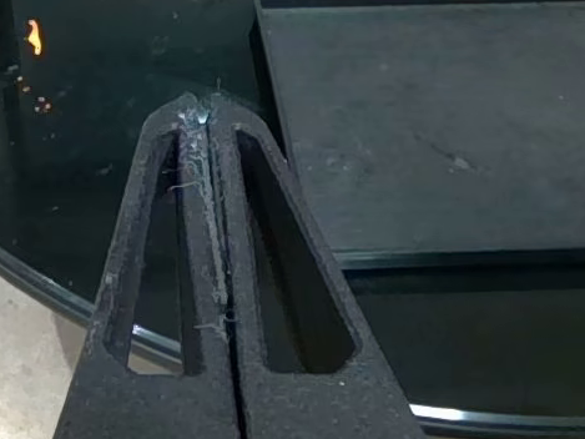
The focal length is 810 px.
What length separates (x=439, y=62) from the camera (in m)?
0.591

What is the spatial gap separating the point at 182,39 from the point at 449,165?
0.207m

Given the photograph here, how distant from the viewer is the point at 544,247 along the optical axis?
48.3 cm

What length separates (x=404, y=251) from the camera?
0.468 metres

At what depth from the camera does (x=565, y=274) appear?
1.603 feet

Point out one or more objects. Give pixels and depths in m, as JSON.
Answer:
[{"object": "tray", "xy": [555, 117], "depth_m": 0.567}]

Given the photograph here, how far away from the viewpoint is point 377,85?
56.7 centimetres

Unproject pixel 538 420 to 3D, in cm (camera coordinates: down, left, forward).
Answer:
(9.6, -11.5, 42.8)

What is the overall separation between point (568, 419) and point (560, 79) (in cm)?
25.7

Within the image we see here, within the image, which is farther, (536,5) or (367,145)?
(536,5)

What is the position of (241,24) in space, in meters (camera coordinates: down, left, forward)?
(-0.145, 0.039, 0.605)

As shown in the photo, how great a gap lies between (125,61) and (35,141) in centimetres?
9.9

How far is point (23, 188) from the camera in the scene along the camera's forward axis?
1.540 ft

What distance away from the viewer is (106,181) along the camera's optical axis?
1.580ft

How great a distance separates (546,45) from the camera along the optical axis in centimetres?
61.6

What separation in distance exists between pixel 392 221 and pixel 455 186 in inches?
2.04
